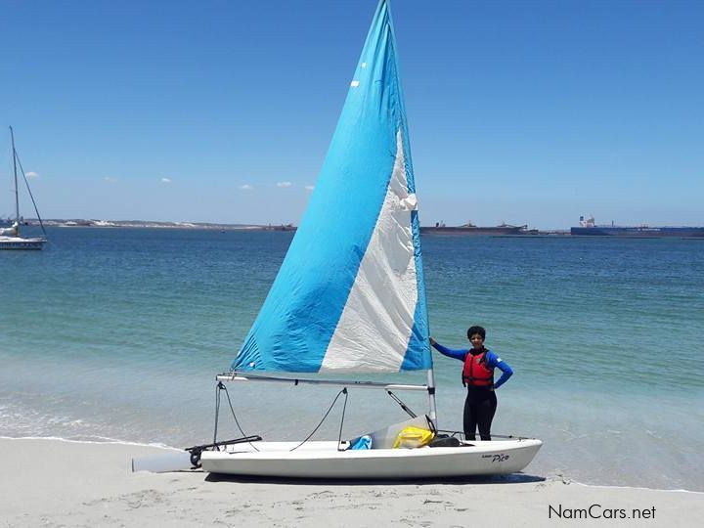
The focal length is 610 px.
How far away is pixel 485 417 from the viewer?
621cm

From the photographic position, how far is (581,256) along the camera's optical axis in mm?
69562

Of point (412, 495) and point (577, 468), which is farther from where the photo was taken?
point (577, 468)

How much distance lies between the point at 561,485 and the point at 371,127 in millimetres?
4045

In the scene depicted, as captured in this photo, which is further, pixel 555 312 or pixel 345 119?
pixel 555 312

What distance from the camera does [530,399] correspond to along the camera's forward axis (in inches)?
387

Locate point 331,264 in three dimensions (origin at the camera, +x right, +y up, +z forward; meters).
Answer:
(-0.20, 0.00, 5.93)

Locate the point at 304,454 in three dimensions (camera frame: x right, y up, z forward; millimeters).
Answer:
(-459, -1840, 5855)

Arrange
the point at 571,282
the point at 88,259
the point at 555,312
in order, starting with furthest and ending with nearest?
the point at 88,259
the point at 571,282
the point at 555,312

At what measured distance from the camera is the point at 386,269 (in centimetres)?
598

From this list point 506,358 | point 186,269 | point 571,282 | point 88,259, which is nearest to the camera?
point 506,358

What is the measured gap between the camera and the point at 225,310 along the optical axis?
2045cm

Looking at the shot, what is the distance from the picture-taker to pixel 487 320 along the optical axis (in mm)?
18844

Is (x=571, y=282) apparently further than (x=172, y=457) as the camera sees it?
Yes

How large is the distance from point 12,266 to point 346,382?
1566 inches

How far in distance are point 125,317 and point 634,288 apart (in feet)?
78.4

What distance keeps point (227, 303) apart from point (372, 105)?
1742 cm

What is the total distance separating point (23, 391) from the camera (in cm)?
981

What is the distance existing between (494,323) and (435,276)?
65.3 ft

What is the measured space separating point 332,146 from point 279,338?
1.99 m

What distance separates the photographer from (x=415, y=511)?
5.07m

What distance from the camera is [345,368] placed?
19.6 feet

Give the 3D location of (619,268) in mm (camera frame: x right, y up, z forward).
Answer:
(21151, -348, 47875)
